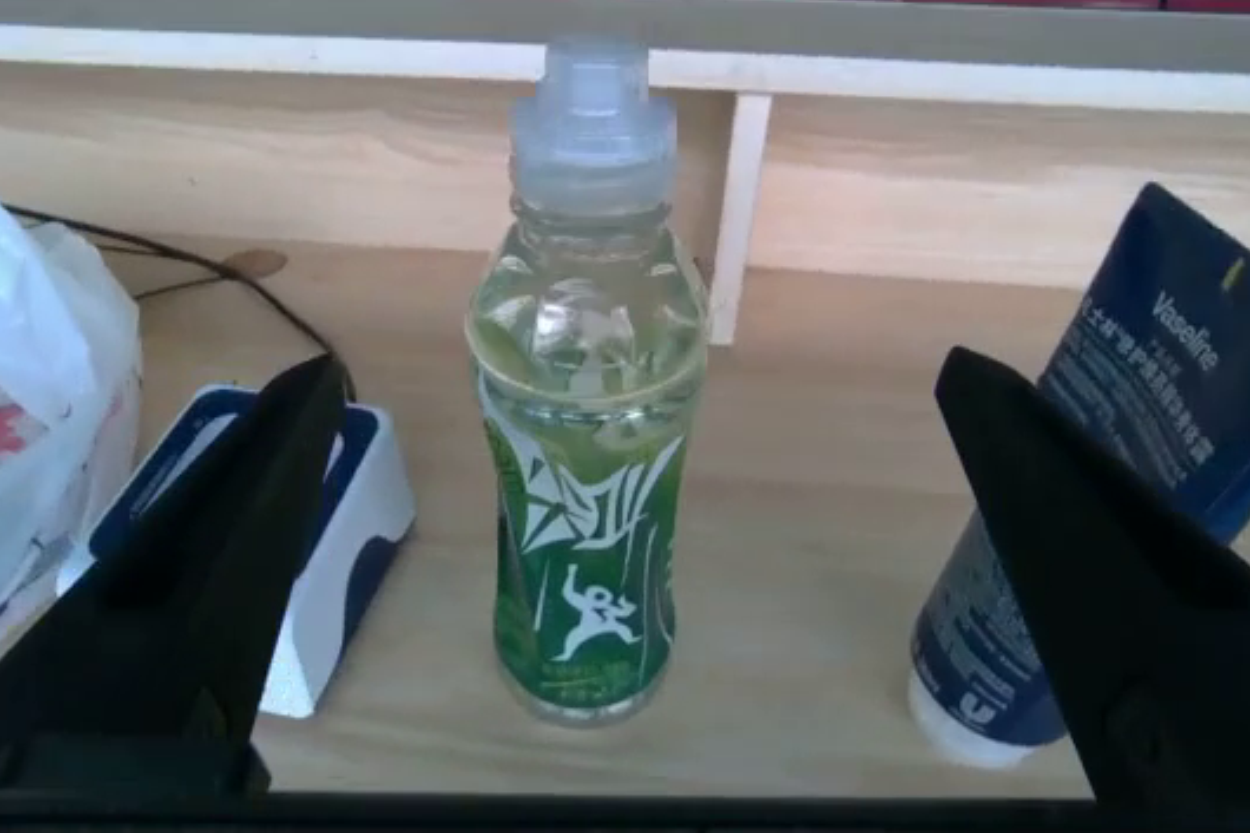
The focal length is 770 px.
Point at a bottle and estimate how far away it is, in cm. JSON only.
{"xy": [588, 300], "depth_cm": 18.6}
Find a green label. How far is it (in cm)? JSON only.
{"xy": [588, 487], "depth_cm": 21.3}
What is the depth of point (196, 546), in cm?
8.0
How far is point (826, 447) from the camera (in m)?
0.427
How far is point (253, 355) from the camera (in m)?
0.495
